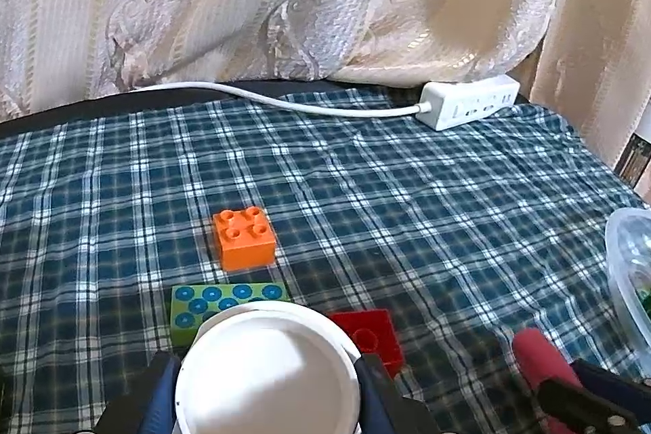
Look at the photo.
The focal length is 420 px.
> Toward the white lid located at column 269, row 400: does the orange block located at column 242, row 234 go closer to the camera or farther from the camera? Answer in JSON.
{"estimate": "closer"}
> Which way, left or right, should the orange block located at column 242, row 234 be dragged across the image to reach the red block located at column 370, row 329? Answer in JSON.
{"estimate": "right"}
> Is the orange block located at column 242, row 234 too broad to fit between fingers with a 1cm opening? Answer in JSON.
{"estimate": true}
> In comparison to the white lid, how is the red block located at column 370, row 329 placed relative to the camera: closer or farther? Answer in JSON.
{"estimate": "farther"}
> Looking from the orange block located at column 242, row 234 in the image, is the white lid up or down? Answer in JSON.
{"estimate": "down"}
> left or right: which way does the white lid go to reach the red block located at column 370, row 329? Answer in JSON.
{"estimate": "right"}
